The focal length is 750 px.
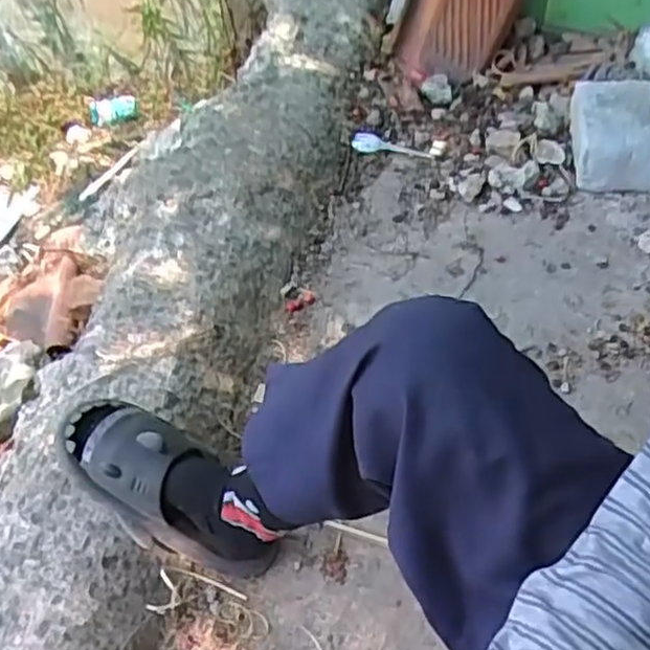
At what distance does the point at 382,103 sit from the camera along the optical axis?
61.00 inches

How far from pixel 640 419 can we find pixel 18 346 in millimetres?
1205

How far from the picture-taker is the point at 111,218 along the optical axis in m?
1.379

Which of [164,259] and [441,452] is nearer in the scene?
[441,452]

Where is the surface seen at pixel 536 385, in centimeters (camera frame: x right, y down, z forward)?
(14.5, 4.2, 50.2)

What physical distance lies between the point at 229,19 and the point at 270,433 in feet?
5.523

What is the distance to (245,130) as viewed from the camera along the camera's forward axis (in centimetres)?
142.6

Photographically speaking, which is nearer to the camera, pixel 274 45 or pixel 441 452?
pixel 441 452

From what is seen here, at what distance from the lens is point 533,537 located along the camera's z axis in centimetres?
46.8

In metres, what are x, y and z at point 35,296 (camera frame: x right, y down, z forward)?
(-0.650, -0.059, 1.781)

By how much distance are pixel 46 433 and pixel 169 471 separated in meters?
0.216

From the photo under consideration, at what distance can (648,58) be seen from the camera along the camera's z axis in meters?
1.497

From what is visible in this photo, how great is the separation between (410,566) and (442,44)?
1312 millimetres

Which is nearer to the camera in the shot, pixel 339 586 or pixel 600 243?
pixel 339 586

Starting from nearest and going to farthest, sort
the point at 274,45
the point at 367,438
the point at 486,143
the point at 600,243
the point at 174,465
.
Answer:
the point at 367,438, the point at 174,465, the point at 600,243, the point at 486,143, the point at 274,45

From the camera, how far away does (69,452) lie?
2.931 feet

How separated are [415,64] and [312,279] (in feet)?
2.026

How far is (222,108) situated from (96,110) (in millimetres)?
938

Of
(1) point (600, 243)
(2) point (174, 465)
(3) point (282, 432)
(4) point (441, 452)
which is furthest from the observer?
(1) point (600, 243)

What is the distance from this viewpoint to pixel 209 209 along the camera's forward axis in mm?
1276

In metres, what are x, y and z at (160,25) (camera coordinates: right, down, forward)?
(-0.450, -0.828, 2.226)

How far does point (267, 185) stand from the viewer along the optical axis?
1.341m

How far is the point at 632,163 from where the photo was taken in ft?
4.323
